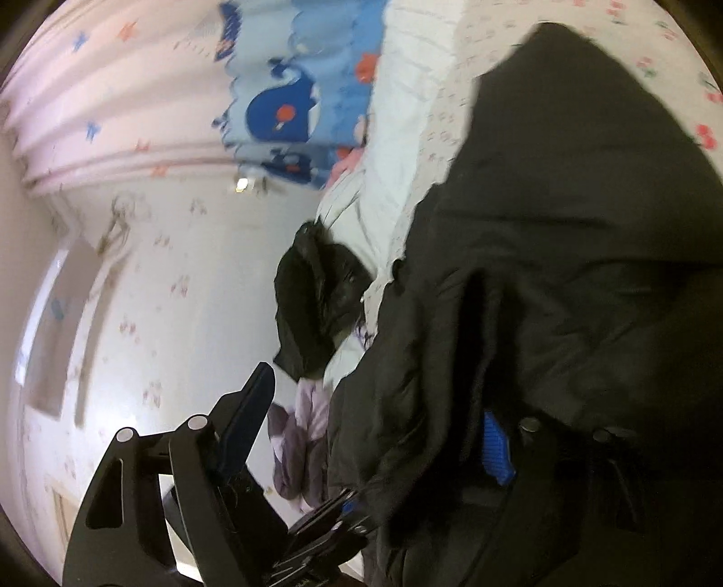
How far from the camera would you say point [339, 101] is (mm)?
659 millimeters

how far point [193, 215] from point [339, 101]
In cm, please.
101.6 centimeters

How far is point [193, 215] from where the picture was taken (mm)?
1245 millimeters

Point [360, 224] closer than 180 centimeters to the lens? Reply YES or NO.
YES

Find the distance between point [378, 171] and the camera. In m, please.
0.601 meters

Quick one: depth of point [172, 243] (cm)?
124.8 centimeters

